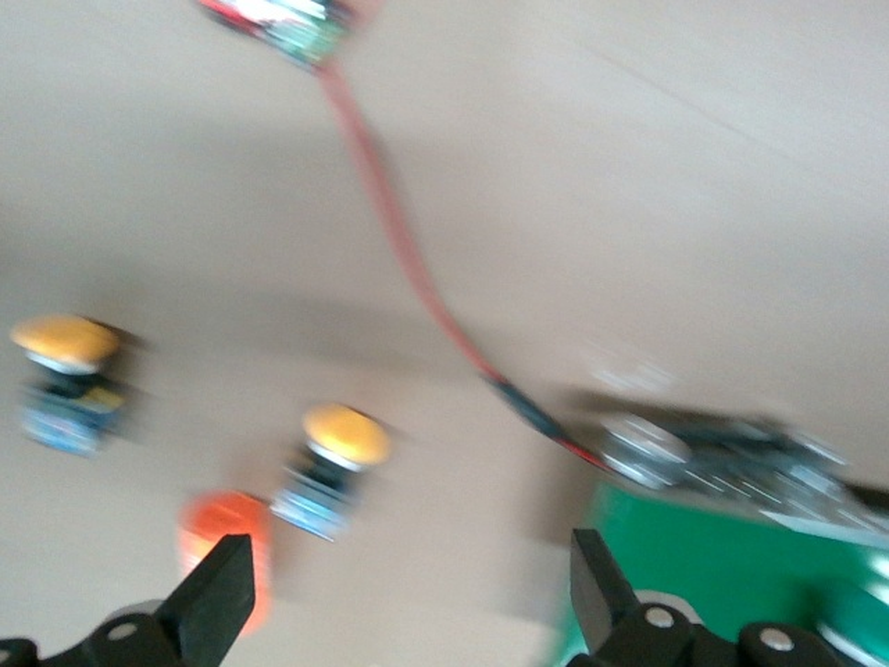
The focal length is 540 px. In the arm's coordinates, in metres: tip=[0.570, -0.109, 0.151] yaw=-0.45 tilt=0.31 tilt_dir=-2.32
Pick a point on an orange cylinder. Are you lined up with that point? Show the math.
Orange cylinder: at (217, 514)
Going straight down, the gripper lands at: (456, 342)
Offset right in the image ≈ -0.155 m
Offset up in the image ≈ -0.115 m
Image right, in the arm's axes = (cos(yaw), sin(yaw)) = (cos(-0.45), sin(-0.45)) = (0.900, -0.435)
Image up, in the arm's axes = (-sin(yaw), cos(yaw)) = (0.435, 0.900)
Move = offset right × image right + offset up × image up = -0.155 × (0.900, -0.435) + (-0.115) × (0.435, 0.900) = (-0.190, -0.036) m
New position = tip + move = (0.570, -0.109) + (-0.190, -0.036) = (0.380, -0.145) m
Length of the move = √((-0.190)² + (-0.036)²) = 0.193 m
Lined up (within 0.02 m)? 0.193 ≥ 0.02, so no
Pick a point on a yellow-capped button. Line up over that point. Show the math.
Yellow-capped button: at (70, 343)
Going straight down, the gripper lands at: (456, 342)
Offset right in the image ≈ -0.220 m
Offset up in the image ≈ 0.006 m
Image right, in the arm's axes = (cos(yaw), sin(yaw)) = (cos(-0.45), sin(-0.45)) = (0.900, -0.435)
Image up, in the arm's axes = (-sin(yaw), cos(yaw)) = (0.435, 0.900)
Move = offset right × image right + offset up × image up = -0.220 × (0.900, -0.435) + 0.006 × (0.435, 0.900) = (-0.195, 0.101) m
New position = tip + move = (0.570, -0.109) + (-0.195, 0.101) = (0.375, -0.008) m
Length of the move = √((-0.195)² + 0.101²) = 0.220 m
Already lined up (within 0.02 m)? 0.220 ≥ 0.02, so no
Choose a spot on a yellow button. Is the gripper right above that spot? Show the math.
Yellow button: at (335, 427)
Going straight down, the gripper lands at: (456, 342)
Offset right in the image ≈ -0.070 m
Offset up in the image ≈ -0.046 m
Image right, in the arm's axes = (cos(yaw), sin(yaw)) = (cos(-0.45), sin(-0.45)) = (0.900, -0.435)
Image up, in the arm's axes = (-sin(yaw), cos(yaw)) = (0.435, 0.900)
Move = offset right × image right + offset up × image up = -0.070 × (0.900, -0.435) + (-0.046) × (0.435, 0.900) = (-0.083, -0.011) m
New position = tip + move = (0.570, -0.109) + (-0.083, -0.011) = (0.487, -0.120) m
Length of the move = √((-0.083)² + (-0.011)²) = 0.084 m
Lined up (within 0.02 m)? 0.084 ≥ 0.02, so no
